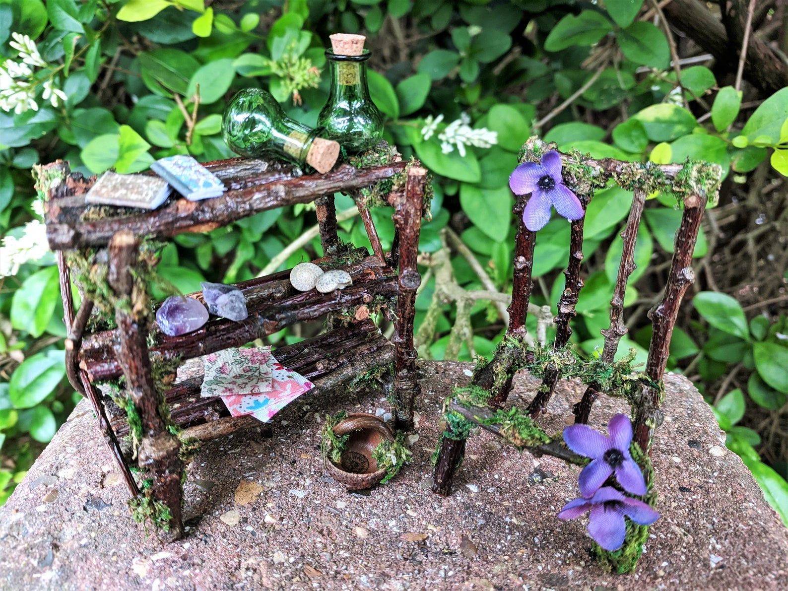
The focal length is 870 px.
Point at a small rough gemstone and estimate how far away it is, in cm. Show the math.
Pixel: (180, 315)
Edge pixels: (156, 319), (207, 311)
Size in pixels = √((207 − 156)² + (319 − 311)²) = 52 px
Real size ≈ 1.8 cm
Depth = focal length × real size / size in pixels = 870 × 1.8 / 52 = 30.1 cm
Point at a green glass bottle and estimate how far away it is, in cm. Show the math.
Pixel: (351, 97)
Edge pixels: (344, 34), (355, 151)
Size in pixels = √((355 − 344)² + (151 − 34)²) = 118 px
Real size ≈ 4.4 cm
Depth = focal length × real size / size in pixels = 870 × 4.4 / 118 = 32.4 cm
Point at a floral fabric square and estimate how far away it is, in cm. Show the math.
Pixel: (270, 399)
Edge pixels: (230, 414), (305, 377)
Size in pixels = √((305 − 230)² + (414 − 377)²) = 84 px
Real size ≈ 3.3 cm
Depth = focal length × real size / size in pixels = 870 × 3.3 / 84 = 34.2 cm
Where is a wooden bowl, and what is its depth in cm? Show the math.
Pixel: (359, 451)
Edge pixels: (351, 489), (367, 414)
Size in pixels = √((367 − 351)² + (489 − 414)²) = 77 px
Real size ≈ 3.1 cm
Depth = focal length × real size / size in pixels = 870 × 3.1 / 77 = 35.0 cm
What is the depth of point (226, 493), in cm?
33.6
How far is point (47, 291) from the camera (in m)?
0.431
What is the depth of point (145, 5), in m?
0.394
